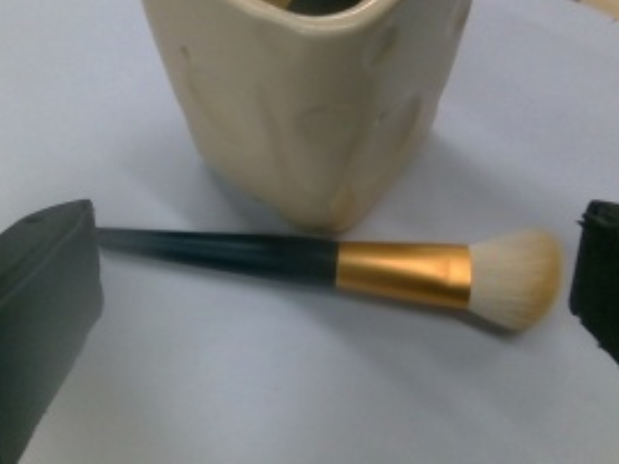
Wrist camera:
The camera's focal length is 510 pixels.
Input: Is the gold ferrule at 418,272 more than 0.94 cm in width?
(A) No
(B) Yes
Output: B
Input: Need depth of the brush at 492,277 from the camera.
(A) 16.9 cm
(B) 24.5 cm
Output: A
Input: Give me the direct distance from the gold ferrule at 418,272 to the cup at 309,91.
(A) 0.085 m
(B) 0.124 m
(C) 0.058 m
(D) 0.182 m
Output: A
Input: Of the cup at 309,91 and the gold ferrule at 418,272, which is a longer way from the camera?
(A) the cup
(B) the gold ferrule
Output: B
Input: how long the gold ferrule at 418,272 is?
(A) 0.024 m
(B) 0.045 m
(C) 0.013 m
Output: B
